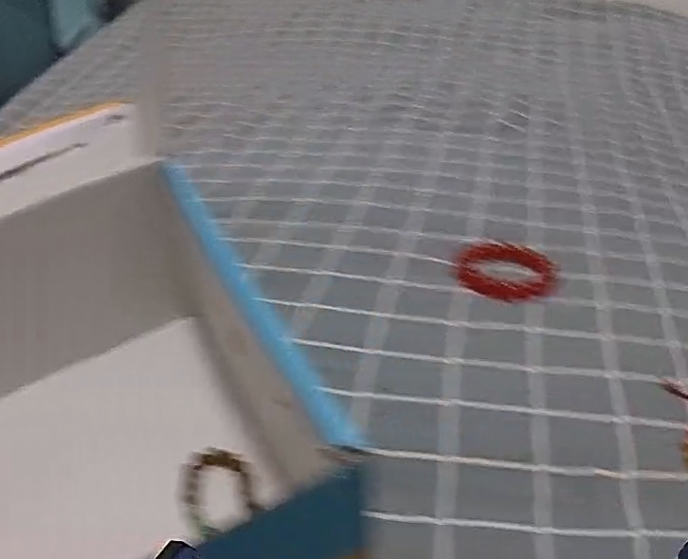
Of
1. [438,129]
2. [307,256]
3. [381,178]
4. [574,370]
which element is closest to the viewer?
[574,370]

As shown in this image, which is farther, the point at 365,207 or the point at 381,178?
the point at 381,178

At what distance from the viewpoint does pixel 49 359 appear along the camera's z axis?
1.139 ft

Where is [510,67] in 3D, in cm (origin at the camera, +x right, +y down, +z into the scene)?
(24.0, -33.4, 83.3)

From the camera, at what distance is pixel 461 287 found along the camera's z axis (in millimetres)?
408

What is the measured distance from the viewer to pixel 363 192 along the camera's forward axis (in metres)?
0.528

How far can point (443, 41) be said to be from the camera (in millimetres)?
912

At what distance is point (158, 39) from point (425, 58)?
49.6cm

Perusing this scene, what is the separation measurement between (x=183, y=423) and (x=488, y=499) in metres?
0.175

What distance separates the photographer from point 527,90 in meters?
0.761

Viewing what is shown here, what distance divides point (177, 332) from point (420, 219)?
0.222 metres

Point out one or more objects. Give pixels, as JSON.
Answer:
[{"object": "brown bead bracelet", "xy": [217, 489]}]

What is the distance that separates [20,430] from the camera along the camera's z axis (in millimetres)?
319

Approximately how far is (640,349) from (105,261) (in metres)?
0.343

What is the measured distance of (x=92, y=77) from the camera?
35.43 inches

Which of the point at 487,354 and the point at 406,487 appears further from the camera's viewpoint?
the point at 487,354

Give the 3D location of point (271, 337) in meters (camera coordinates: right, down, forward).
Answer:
(-0.026, 0.020, 0.206)

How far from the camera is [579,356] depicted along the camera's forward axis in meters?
0.343
